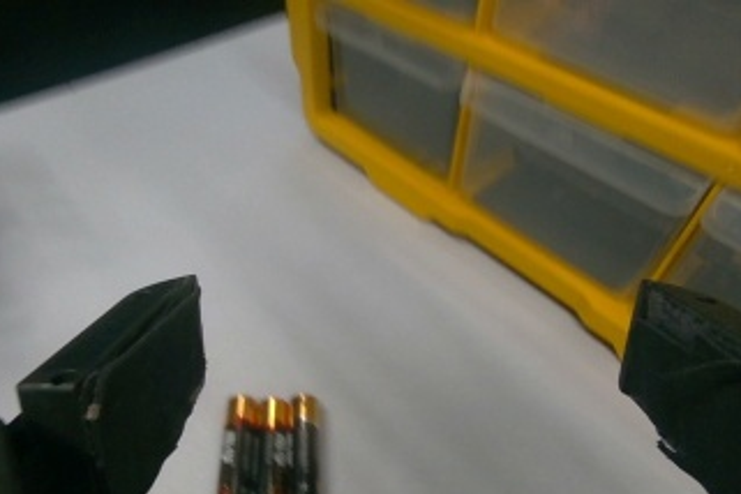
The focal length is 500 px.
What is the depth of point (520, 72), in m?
0.226
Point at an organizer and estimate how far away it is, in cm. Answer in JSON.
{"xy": [571, 125], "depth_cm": 21.7}
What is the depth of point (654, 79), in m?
0.190
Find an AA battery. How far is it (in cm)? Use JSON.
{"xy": [241, 430], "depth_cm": 22.1}
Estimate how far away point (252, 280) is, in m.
0.297
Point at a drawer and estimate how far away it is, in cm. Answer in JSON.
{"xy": [592, 197], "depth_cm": 23.1}
